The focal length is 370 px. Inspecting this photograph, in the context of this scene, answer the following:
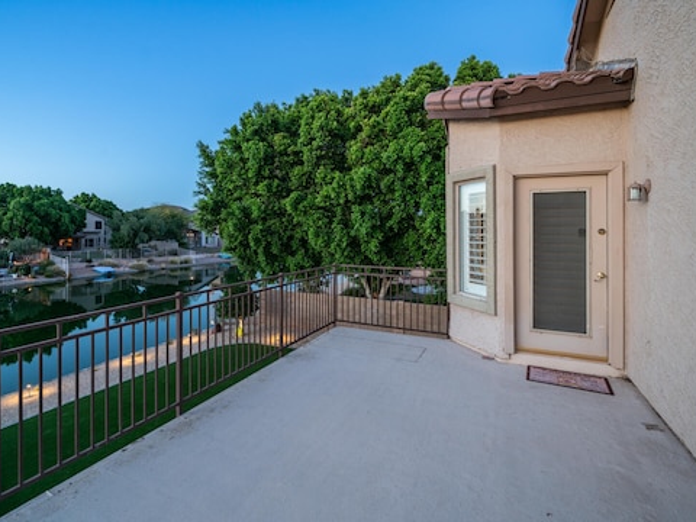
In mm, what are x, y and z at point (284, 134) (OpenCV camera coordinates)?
(-1770, -3597, 10432)

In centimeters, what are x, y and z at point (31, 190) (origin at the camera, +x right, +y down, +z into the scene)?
(-3185, -711, 3688)

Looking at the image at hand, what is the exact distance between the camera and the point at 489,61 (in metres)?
9.19

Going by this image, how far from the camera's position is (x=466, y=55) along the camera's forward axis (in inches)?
378

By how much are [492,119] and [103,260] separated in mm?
43690

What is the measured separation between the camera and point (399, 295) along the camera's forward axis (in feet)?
35.9

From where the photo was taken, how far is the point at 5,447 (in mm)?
4443

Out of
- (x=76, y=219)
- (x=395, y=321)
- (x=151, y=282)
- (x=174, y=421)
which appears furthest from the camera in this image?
(x=76, y=219)

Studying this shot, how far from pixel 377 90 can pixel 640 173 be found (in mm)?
7793

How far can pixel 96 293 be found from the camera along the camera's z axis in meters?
28.0

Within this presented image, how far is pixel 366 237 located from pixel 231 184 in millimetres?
4731

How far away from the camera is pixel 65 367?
13.5 metres

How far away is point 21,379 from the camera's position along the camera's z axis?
7.31 ft

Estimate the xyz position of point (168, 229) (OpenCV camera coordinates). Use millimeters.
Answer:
(-22904, -4037, 47166)

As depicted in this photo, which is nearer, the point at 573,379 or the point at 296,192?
the point at 573,379

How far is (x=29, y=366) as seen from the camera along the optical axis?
14.9m

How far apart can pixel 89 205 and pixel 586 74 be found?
206 ft

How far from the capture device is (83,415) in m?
5.22

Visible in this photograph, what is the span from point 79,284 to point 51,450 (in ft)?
104

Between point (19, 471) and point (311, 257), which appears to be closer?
point (19, 471)

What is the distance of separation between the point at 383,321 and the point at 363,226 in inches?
99.2

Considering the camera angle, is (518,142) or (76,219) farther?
(76,219)

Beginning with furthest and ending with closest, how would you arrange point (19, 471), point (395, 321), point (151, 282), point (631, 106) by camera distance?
point (151, 282)
point (395, 321)
point (631, 106)
point (19, 471)
